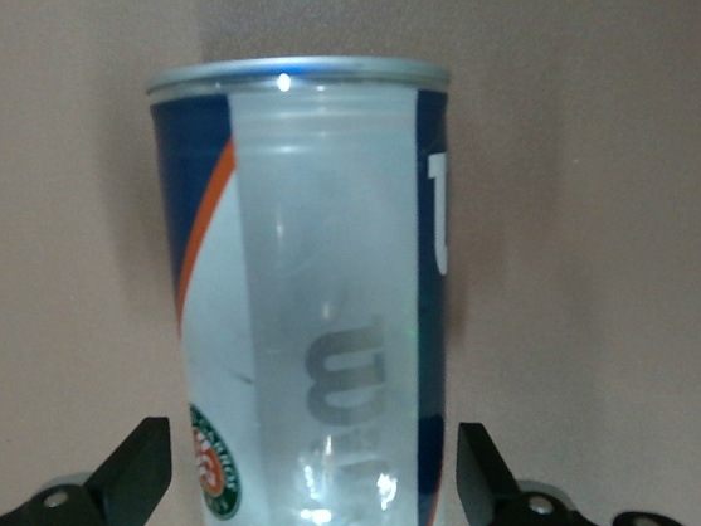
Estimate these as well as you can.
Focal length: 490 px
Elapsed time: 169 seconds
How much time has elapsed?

169 seconds have elapsed.

I'd like the distance from the camera to the surface at <18, 38>.

6.2 inches

How far from the surface at <516, 44> is the can @ <316, 311>?

4.3 inches

The surface at <516, 44>: how much farther than the surface at <287, 283>?

2.0 inches

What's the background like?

A plain beige surface

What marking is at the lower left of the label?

It has a round, dark green emblem with an orange center.

the depth at the can @ <316, 311>?

4.1 inches

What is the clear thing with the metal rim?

A clear ball can

